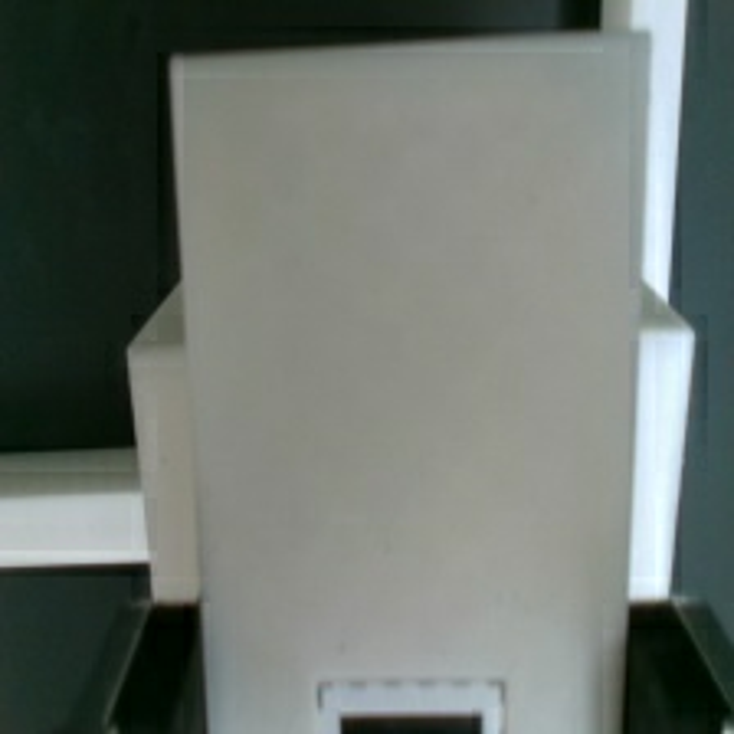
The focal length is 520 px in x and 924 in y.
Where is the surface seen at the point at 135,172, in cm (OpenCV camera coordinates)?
(-10.8, -4.9, 23.8)

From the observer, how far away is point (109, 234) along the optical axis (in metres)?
0.244

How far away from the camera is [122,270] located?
246 mm

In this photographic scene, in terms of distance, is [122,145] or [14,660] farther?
[14,660]

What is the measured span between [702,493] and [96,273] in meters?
0.301

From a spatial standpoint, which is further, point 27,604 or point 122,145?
point 27,604

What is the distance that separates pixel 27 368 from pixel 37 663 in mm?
94

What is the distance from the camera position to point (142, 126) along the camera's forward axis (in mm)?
235

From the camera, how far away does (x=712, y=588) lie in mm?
266

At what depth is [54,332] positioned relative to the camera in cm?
25.3

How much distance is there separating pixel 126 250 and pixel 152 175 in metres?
0.025

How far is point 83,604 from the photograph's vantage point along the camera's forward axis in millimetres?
273

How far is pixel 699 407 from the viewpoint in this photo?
9.83 inches

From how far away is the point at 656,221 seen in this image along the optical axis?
20.8 cm

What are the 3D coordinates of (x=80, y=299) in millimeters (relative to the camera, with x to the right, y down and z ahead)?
(-140, -17, 249)

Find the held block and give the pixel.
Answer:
(394, 329)

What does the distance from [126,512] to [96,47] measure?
0.118m
